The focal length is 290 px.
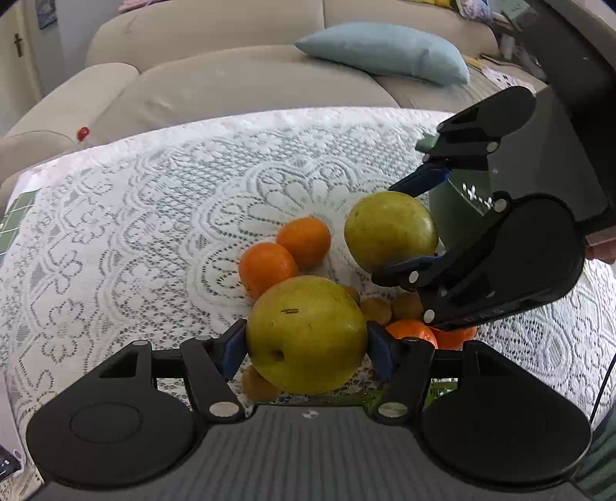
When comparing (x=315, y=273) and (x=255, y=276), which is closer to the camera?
(x=255, y=276)

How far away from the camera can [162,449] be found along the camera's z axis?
43 mm

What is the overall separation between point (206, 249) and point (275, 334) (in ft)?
0.53

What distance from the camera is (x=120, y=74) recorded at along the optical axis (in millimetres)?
680

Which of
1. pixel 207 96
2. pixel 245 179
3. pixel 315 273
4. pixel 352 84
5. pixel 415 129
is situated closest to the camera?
pixel 315 273

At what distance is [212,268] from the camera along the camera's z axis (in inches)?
9.36

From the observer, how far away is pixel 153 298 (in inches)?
8.59

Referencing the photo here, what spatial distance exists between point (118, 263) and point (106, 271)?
0.02m

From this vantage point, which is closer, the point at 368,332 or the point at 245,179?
the point at 368,332

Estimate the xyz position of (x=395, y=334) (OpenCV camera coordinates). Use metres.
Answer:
(0.054, 0.048, 0.172)

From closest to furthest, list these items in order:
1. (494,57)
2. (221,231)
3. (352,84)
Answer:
(221,231) → (352,84) → (494,57)

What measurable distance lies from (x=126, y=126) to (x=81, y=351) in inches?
18.24

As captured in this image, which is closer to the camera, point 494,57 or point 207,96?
point 207,96

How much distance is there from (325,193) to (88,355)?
0.28m

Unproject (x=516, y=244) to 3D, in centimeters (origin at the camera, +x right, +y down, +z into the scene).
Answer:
(8.8, -0.6, 9.9)

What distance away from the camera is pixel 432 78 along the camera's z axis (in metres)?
0.57

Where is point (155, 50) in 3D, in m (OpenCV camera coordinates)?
(-0.589, -0.792, 0.766)

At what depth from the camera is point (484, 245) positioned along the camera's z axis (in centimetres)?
12.0

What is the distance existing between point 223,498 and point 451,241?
234 mm

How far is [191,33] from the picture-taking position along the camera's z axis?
2.520 feet

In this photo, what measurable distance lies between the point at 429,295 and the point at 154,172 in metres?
0.35

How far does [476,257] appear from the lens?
124mm

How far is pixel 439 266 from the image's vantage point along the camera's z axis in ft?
0.45
